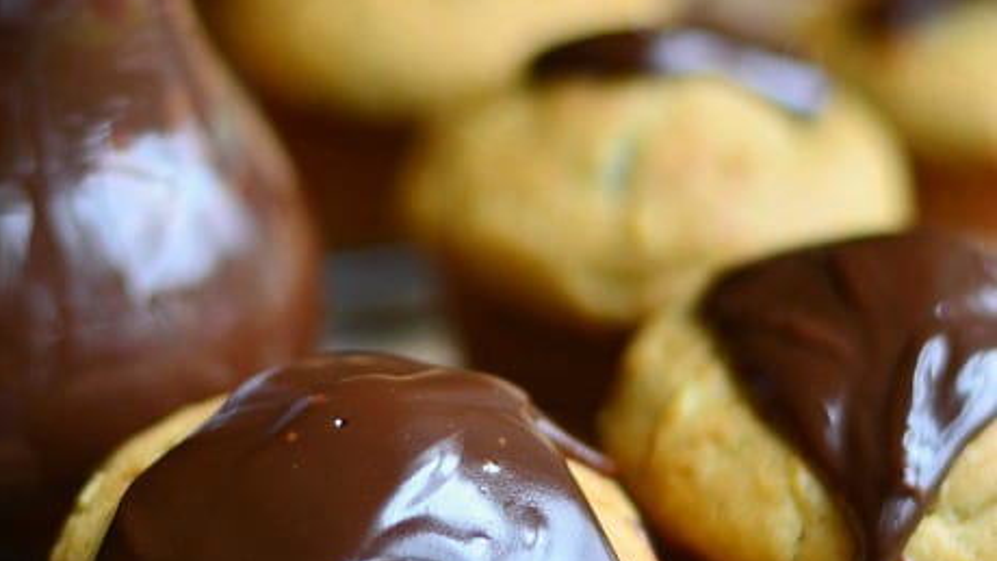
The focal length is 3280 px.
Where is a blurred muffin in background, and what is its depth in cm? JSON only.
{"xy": [636, 193], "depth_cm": 47.4}
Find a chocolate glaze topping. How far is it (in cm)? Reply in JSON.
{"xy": [334, 536], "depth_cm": 36.0}
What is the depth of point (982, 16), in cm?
54.0
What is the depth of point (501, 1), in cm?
55.1
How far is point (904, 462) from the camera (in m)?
0.39
